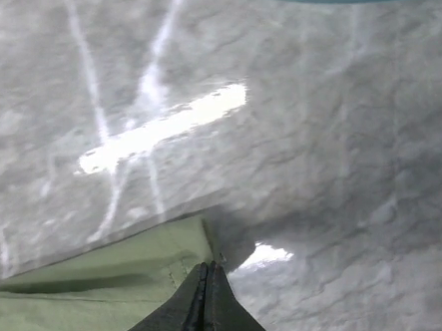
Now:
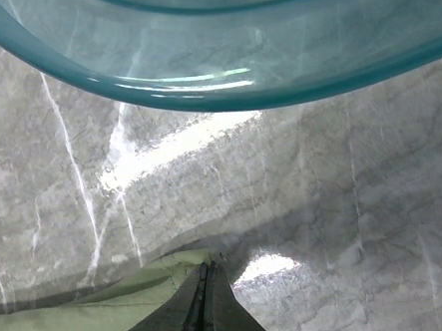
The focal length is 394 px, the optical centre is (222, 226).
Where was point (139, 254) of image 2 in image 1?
[159, 208]
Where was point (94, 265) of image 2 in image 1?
[108, 219]
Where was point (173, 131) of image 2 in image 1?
[210, 76]
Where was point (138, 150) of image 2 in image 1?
[170, 95]
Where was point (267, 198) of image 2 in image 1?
[303, 151]
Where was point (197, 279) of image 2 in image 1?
on the gripper
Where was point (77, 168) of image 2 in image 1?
[100, 113]
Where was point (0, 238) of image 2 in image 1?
[6, 187]
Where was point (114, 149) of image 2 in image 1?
[144, 92]
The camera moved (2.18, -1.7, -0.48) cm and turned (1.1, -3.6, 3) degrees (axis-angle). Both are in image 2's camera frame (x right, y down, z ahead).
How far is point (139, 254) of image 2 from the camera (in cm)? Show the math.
In image 1: (159, 208)
Lens distortion: small
Corrected for the turn = (159, 208) rotated by (-1.1, 3.6, -3) degrees = (184, 218)
Shift in x = 184 − 139 = 45 px
Pixels from centre = 184 − 222 = -38 px
Depth = (focal length × move right − pixels from centre × move ahead) ÷ shift = (394 × 2.18 − (-38) × (-0.48)) ÷ 45 = (858.92 − 18.24) ÷ 45 = 840.68 ÷ 45 = 18.7 cm
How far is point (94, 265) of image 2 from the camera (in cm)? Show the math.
In image 1: (108, 219)
Lens distortion: small
Corrected for the turn = (108, 219) rotated by (-1.1, 3.6, -3) degrees = (134, 232)
Shift in x = 134 − 94 = 40 px
Pixels from centre = 134 − 222 = -88 px
Depth = (focal length × move right − pixels from centre × move ahead) ÷ shift = (394 × 2.18 − (-88) × (-0.48)) ÷ 40 = (858.92 − 42.24) ÷ 40 = 816.68 ÷ 40 = 20.4 cm
